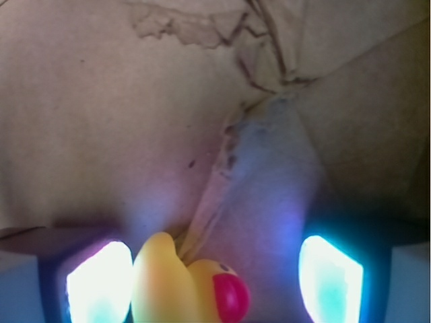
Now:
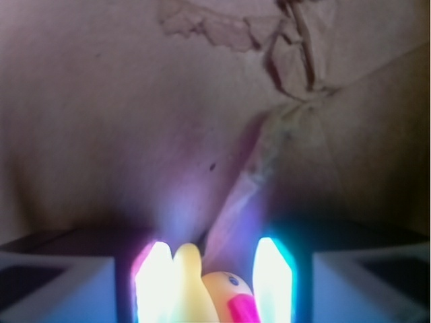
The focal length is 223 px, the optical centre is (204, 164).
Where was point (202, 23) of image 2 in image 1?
moved
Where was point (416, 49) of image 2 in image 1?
moved
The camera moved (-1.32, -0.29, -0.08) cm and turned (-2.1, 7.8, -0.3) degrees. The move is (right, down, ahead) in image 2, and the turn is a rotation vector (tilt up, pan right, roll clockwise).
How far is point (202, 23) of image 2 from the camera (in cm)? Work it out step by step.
Same point in image 1: it moved, so can't triangulate
Depth by eye ≈ 4.5 cm
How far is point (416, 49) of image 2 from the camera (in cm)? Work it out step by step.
Same point in image 1: it moved, so can't triangulate
Depth by eye ≈ 4.9 cm
